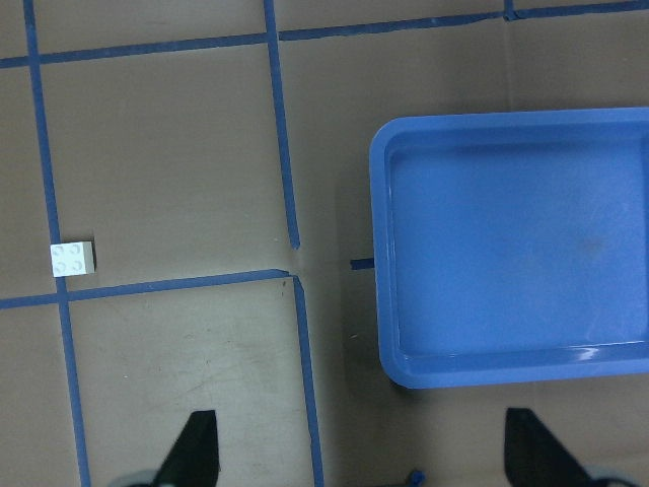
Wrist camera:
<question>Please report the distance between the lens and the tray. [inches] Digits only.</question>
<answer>18</answer>
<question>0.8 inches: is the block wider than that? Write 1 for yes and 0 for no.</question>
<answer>1</answer>
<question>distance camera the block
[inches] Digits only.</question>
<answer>19</answer>
